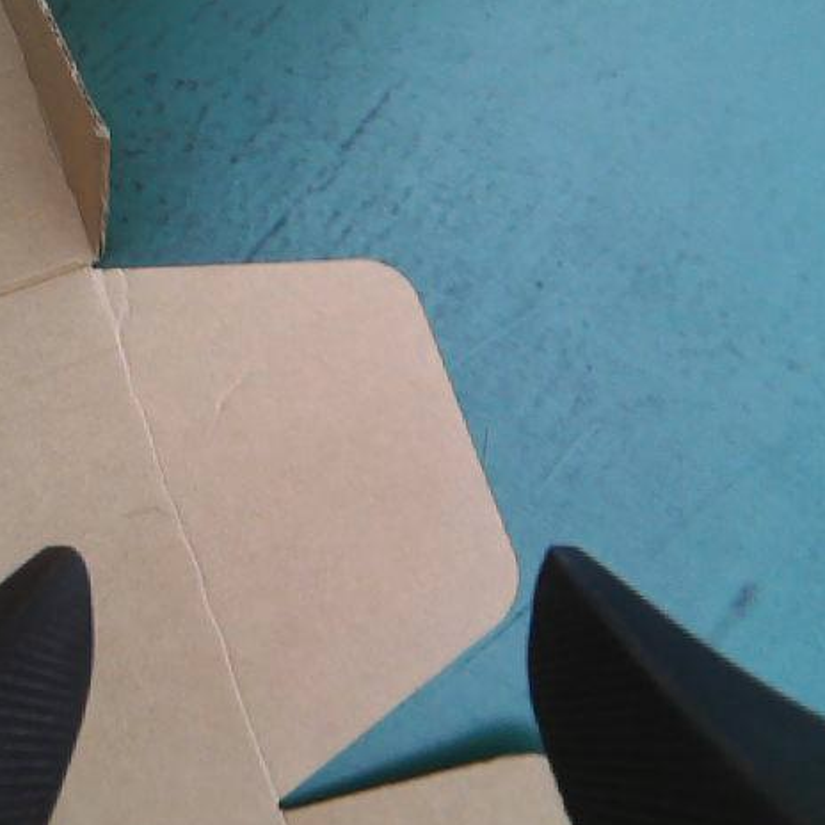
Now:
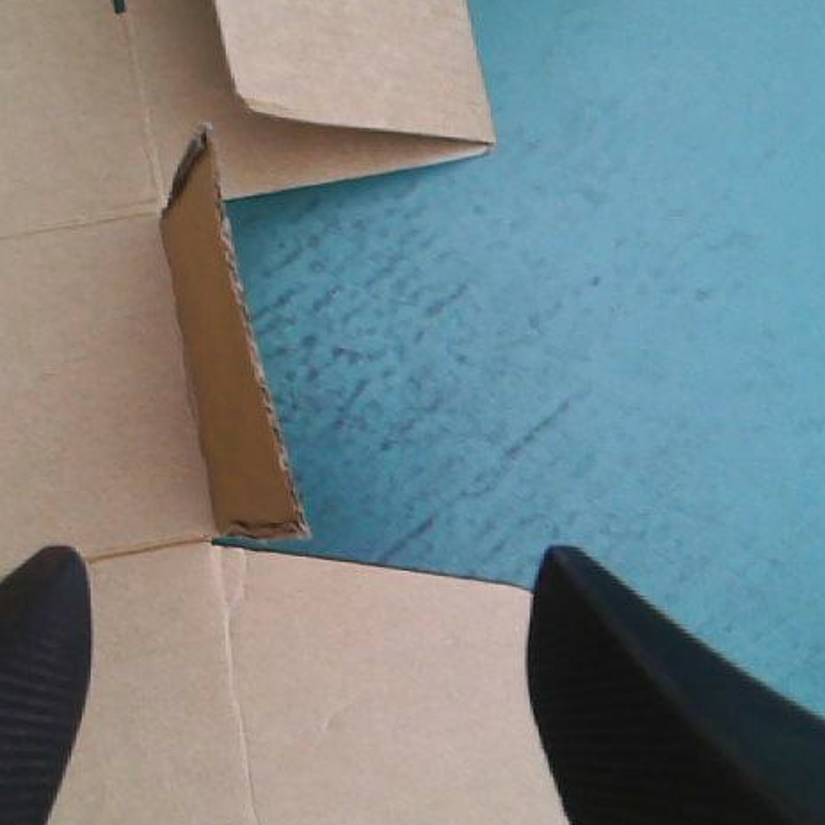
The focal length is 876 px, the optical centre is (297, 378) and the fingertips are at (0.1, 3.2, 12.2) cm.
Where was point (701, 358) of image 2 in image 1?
[498, 32]
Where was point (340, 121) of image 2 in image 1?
out of view
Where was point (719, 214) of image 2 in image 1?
out of view
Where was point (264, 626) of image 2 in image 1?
[151, 332]
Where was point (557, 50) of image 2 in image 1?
out of view
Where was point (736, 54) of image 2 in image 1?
out of view
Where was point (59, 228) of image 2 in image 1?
out of view
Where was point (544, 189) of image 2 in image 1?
out of view
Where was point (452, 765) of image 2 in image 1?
[333, 421]
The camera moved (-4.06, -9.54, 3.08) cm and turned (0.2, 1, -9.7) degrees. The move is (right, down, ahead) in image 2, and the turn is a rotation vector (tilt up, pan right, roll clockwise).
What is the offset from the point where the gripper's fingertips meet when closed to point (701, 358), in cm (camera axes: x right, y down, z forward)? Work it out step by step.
Same point in image 1: (498, 32)
Lens distortion: small
With the camera's turn undone = (498, 32) rotated by (-0.2, -1, 9.7) degrees = (537, 74)
Shift in y = 74 - 358 = -284 px
Pixels from centre = 74 - 378 = -304 px
Depth = (focal length * move down - pixels from centre * move ahead) / shift = (876 * (-9.54) - (-304) * 3.08) / (-284) = (-8357.04 - (-936.32)) / (-284) = -7420.72 / (-284) = 26.1 cm
Right of the camera = (x - centre x) * depth / focal length = (701 - 297) * 26.1 / 876 = 12.0 cm
Down from the camera = (y - centre y) * depth / focal length = (358 - 378) * 26.1 / 876 = -0.6 cm
Offset = (right, down, depth) - fingertips = (12.0, -0.6, 26.1) - (0.1, 3.2, 12.2) = (11.9, -3.8, 13.9) cm
Between the fingers? no
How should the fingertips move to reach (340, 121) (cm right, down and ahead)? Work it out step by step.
Same point in image 1: out of view, so can't triangulate
Estimated depth: about 21.9 cm
Right of the camera = (x - centre x) * depth / focal length = (340 - 297) * 21.9 / 876 = 1.1 cm
Down from the camera = (y - centre y) * depth / focal length = (121 - 378) * 21.9 / 876 = -6.4 cm
Offset = (right, down, depth) - fingertips = (1.1, -6.4, 21.9) - (0.1, 3.2, 12.2) = (1.0, -9.6, 9.7) cm
Between the fingers? no
